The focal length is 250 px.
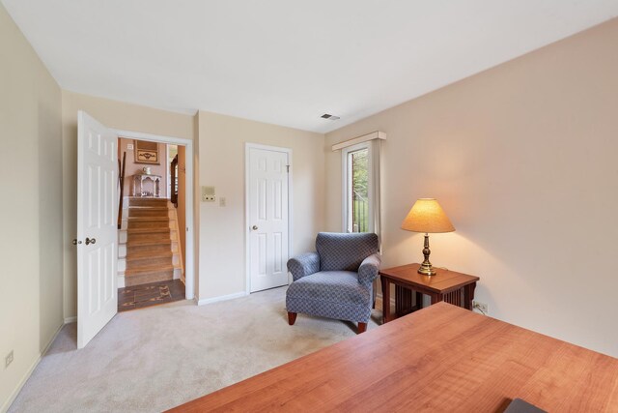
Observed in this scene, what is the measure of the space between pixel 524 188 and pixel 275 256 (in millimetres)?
2801

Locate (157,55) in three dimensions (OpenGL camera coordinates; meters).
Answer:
(-1.16, 1.15, -1.93)

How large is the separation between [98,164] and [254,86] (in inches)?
64.7

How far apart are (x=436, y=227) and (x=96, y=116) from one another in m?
3.50

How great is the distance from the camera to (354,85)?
94.2 inches

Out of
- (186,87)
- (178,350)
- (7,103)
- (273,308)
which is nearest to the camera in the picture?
(7,103)

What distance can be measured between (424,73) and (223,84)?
5.95 feet

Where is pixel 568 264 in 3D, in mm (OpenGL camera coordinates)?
(1749, -391, -1701)

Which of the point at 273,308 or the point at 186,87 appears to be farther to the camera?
the point at 273,308

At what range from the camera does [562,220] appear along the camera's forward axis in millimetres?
1727

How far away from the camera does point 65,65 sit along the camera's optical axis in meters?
2.06

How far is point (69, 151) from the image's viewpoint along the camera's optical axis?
2471 millimetres

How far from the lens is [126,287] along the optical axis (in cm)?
363

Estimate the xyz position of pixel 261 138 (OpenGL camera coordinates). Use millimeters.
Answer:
(-647, 915, -3414)

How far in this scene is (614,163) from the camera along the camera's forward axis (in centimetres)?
153

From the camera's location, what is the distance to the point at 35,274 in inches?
73.2

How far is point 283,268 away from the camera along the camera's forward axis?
143 inches

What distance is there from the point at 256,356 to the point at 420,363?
5.17 ft

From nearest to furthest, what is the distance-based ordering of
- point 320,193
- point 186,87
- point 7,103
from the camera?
point 7,103, point 186,87, point 320,193

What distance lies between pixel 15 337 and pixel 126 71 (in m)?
2.07

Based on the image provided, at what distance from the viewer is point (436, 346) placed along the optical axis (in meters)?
0.87

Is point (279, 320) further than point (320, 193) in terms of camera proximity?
No

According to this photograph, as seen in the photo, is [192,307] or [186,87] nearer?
[186,87]
